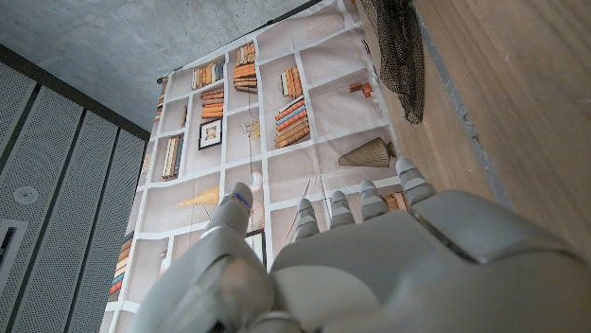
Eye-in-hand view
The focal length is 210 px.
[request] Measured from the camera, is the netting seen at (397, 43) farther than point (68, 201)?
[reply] no
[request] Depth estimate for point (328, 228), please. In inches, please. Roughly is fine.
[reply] 19
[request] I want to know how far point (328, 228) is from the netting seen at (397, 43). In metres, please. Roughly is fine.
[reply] 0.35
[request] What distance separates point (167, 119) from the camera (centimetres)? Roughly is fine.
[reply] 85
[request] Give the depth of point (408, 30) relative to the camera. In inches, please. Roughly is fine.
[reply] 13
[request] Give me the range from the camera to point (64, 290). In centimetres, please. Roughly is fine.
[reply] 96
